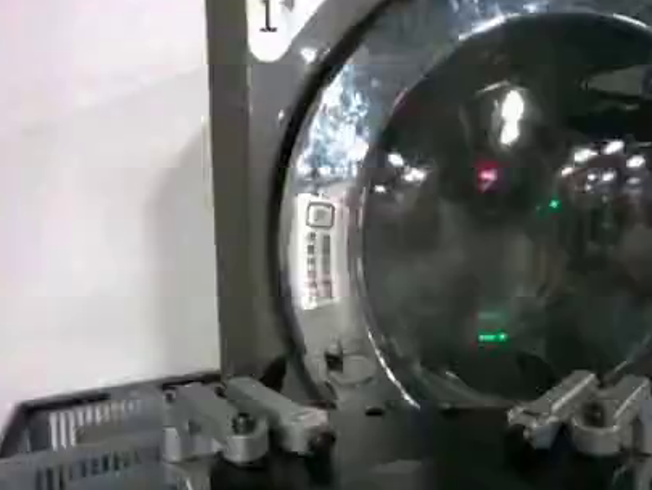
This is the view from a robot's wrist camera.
[request] I'm checking: pixel (153, 173) further than 230 cm from the camera?
[reply] nope
[request] I'm checking: pixel (308, 323) further than 70 cm from the camera?
[reply] nope
[request] I'm checking: pixel (168, 47) further than 200 cm from the camera?
[reply] nope
